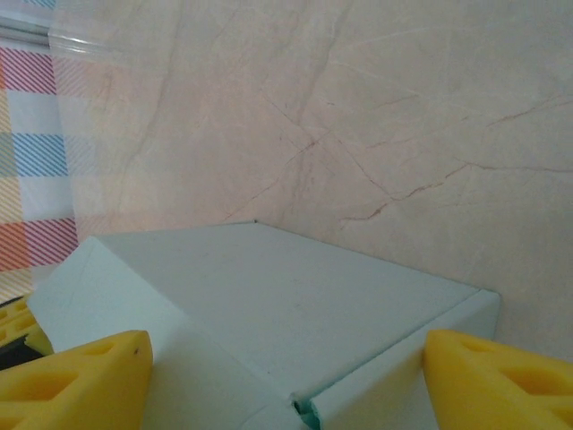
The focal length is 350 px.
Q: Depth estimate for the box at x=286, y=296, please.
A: Somewhere near 11.5 cm.
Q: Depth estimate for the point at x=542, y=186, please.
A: Somewhere near 11.8 cm.
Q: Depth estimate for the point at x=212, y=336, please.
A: Somewhere near 8.7 cm.
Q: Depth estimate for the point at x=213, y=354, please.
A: Somewhere near 8.4 cm.
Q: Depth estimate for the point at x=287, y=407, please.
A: Somewhere near 6.8 cm.
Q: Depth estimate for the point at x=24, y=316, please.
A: Somewhere near 16.0 cm.
